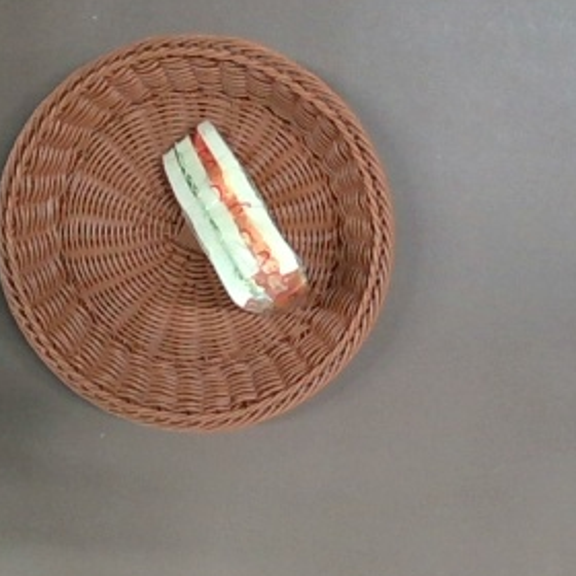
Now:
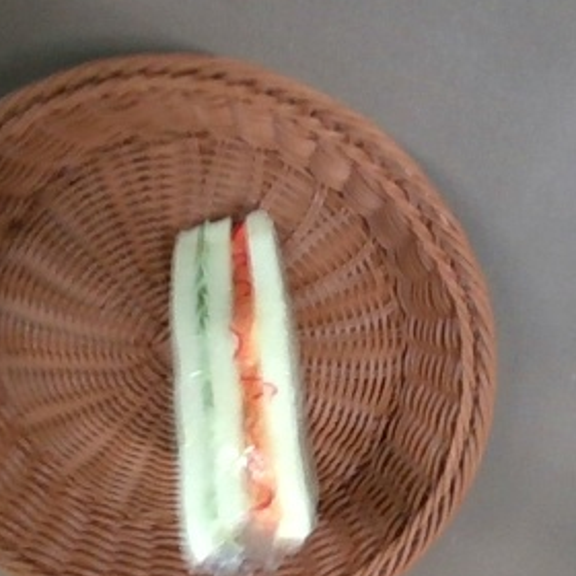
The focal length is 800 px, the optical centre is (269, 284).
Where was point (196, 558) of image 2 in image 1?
[240, 306]
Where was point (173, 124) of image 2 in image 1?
[133, 96]
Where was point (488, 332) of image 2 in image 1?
[363, 134]
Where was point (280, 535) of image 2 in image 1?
[282, 273]
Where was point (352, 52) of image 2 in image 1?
[221, 16]
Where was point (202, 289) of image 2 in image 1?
[187, 176]
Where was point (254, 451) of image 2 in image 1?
[249, 236]
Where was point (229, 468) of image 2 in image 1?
[239, 253]
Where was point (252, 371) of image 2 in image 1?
[232, 200]
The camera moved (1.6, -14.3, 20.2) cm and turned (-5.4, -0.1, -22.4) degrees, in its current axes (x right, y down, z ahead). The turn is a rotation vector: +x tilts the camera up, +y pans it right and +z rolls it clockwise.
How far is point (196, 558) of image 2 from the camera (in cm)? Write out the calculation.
In image 1: (240, 306)
Lens distortion: small
With the camera's turn undone = (240, 306) rotated by (5.4, 0.1, 22.4) degrees = (250, 220)
Disparity in y = 220 − 558 = -338 px
Pixels from centre = 220 − 284 = -64 px
Depth = (focal length × move down − pixels from centre × move ahead) / disparity = (800 × (-14.3) − (-64) × 20.2) / (-338) = (-11440 − (-1292.8)) / (-338) = -10147.2 / (-338) = 30.0 cm
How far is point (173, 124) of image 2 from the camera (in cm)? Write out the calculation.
In image 1: (133, 96)
Lens distortion: small
With the camera's turn undone = (133, 96) rotated by (5.4, 0.1, 22.4) degrees = (230, -23)
Disparity in y = -23 − 124 = -147 px
Pixels from centre = -23 − 284 = -307 px
Depth = (focal length × move down − pixels from centre × move ahead) / disparity = (800 × (-14.3) − (-307) × 20.2) / (-147) = (-11440 − (-6201.4)) / (-147) = -5238.6 / (-147) = 35.6 cm
